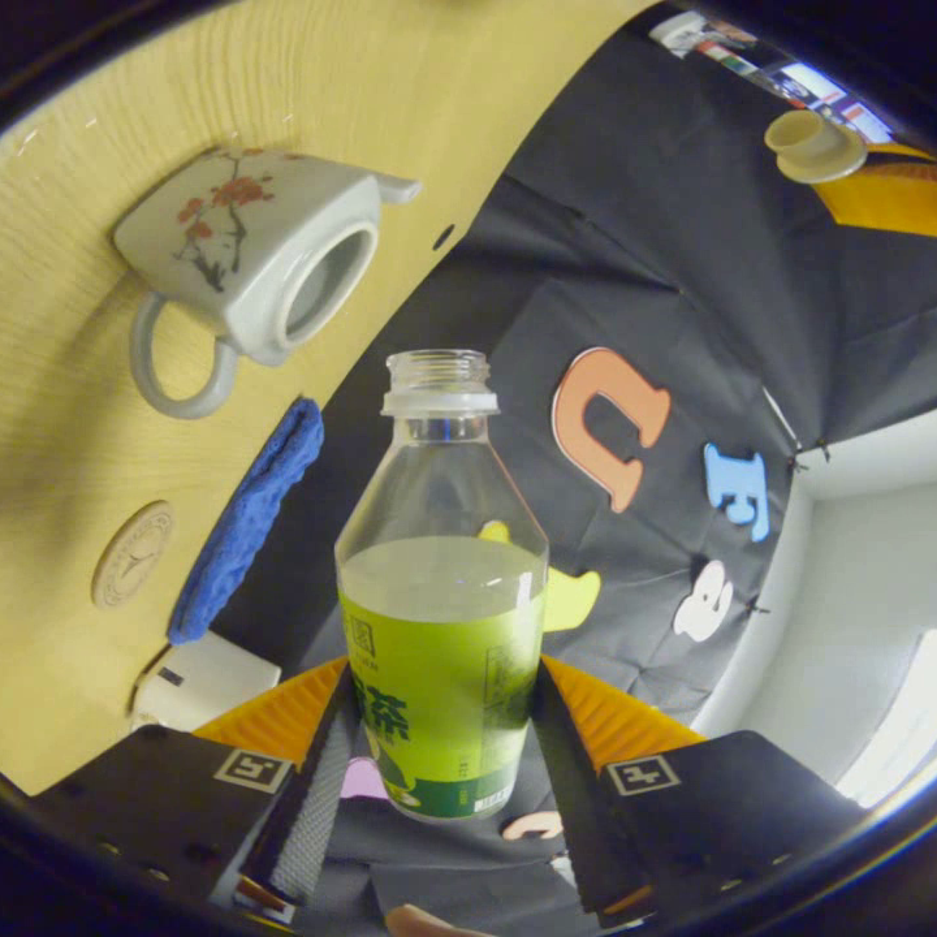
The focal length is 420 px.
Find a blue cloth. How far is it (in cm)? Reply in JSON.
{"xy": [297, 440], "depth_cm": 42.7}
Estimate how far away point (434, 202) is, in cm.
38.8
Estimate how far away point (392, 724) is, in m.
0.109
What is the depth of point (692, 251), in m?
0.706
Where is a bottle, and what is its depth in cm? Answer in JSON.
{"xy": [441, 574], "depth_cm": 10.3}
